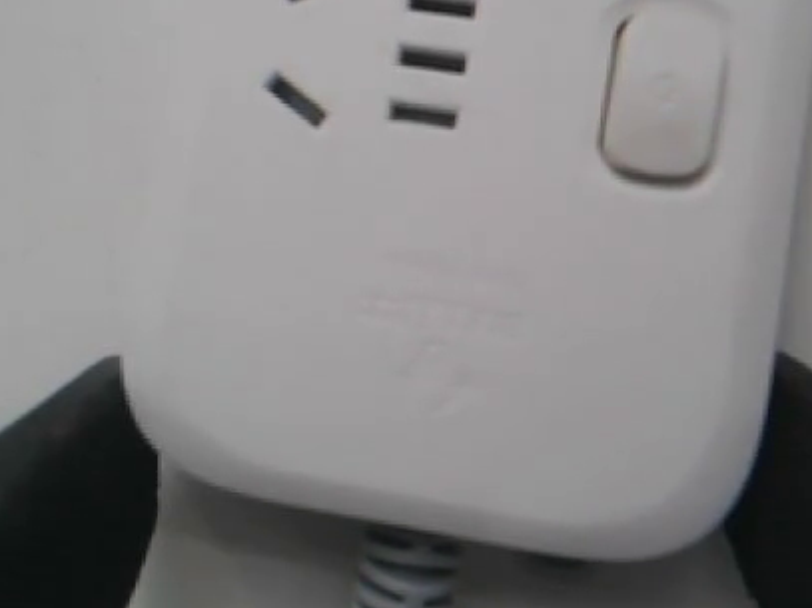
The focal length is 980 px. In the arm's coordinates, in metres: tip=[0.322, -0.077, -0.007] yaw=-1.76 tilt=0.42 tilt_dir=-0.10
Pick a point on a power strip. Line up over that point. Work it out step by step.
Power strip: pixel (459, 270)
Where the gripper would land: (449, 464)
Offset right in the image ≈ 0.002 m
Offset up in the image ≈ 0.024 m
Image right, in the arm's axes = (cos(yaw), sin(yaw)) = (cos(-1.76), sin(-1.76)) = (-0.188, -0.982)
Image up, in the arm's axes = (-sin(yaw), cos(yaw)) = (0.982, -0.188)
Move = offset right · image right + offset up · image up = 0.002 · (-0.188, -0.982) + 0.024 · (0.982, -0.188) = (0.023, -0.006) m
Goal = tip + move = (0.322, -0.077) + (0.023, -0.006) = (0.345, -0.083) m
Distance to move = √(0.023² + (-0.006)²) = 0.024 m
Already lined up (within 0.02 m)? 0.024 ≥ 0.02, so no
